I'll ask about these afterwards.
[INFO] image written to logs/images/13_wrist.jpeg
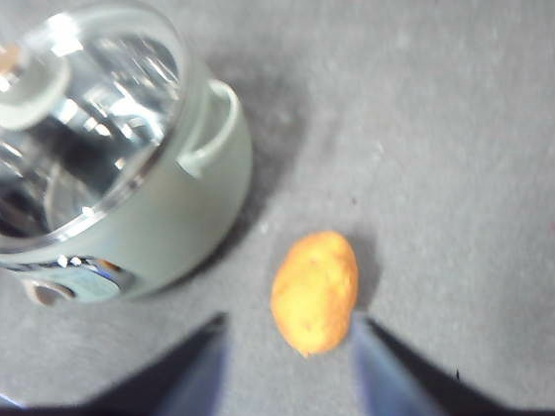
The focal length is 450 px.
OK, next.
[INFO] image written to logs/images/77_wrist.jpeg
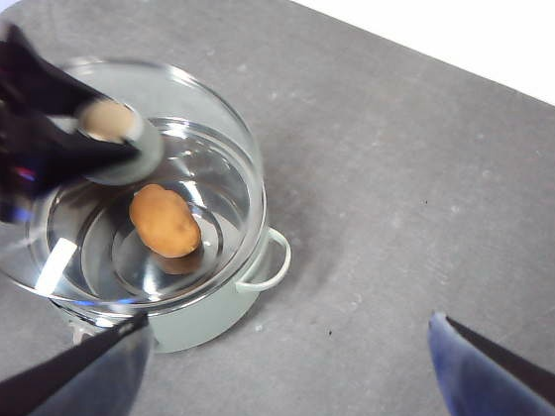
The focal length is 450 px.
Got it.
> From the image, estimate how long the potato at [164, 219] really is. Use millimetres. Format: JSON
{"result_mm": 88}
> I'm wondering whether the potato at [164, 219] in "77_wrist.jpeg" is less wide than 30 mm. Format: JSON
{"result": false}
